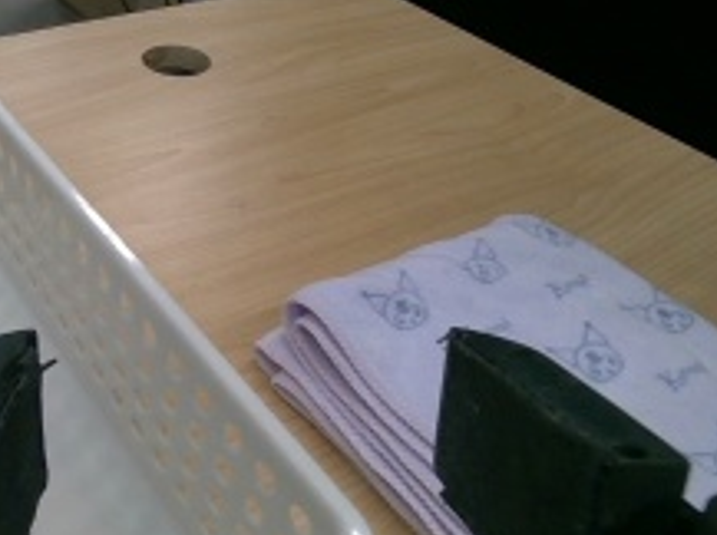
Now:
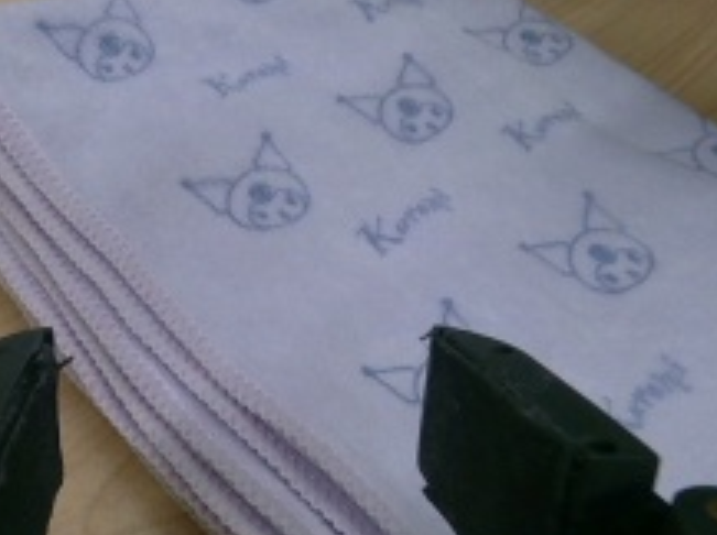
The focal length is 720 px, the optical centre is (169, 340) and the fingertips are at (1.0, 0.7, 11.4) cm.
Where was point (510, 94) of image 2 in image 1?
[658, 352]
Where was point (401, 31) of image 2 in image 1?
[580, 305]
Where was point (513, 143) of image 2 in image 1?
[666, 385]
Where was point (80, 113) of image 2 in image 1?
[393, 351]
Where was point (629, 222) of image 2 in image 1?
out of view
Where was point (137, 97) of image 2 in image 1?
[422, 341]
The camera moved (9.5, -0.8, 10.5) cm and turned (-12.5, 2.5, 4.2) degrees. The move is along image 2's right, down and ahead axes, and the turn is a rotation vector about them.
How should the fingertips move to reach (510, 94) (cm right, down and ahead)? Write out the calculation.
Same point in image 1: (658, 352)
Lens distortion: small
Without the rotation = (658, 352) rotated by (12.5, -2.5, -4.2) degrees = (619, 160)
Shift in x = 619 − 510 = 109 px
Pixels from centre = 619 − 169 = 450 px
Depth = (focal length × move right − pixels from centre × move ahead) / shift = (720 × 9.5 − 450 × 10.5) / 109 = (6840 − 4725) / 109 = 2115 / 109 = 19.4 cm
Right of the camera = (x − centre x) × depth / focal length = (510 − 169) × 19.4 / 720 = 9.2 cm
Down from the camera = (y − centre y) × depth / focal length = (94 − 340) × 19.4 / 720 = -6.6 cm
From the fingertips = (right, down, depth) − fingertips = (9.2, -6.6, 19.4) − (1.0, 0.7, 11.4) = (8.2, -7.3, 8.0) cm
Is that point where the fingertips would close? no
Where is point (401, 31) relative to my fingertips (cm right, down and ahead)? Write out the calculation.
Same point in image 1: (580, 305)
Lens distortion: small
Without the rotation = (580, 305) rotated by (12.5, -2.5, -4.2) degrees = (545, 116)
Shift in x = 545 − 401 = 144 px
Pixels from centre = 545 − 169 = 376 px
Depth = (focal length × move right − pixels from centre × move ahead) / shift = (720 × 9.5 − 376 × 10.5) / 144 = (6840 − 3948) / 144 = 2892 / 144 = 20.1 cm
Right of the camera = (x − centre x) × depth / focal length = (401 − 169) × 20.1 / 720 = 6.5 cm
Down from the camera = (y − centre y) × depth / focal length = (31 − 340) × 20.1 / 720 = -8.6 cm
From the fingertips = (right, down, depth) − fingertips = (6.5, -8.6, 20.1) − (1.0, 0.7, 11.4) = (5.5, -9.3, 8.7) cm
Is that point where the fingertips would close? no
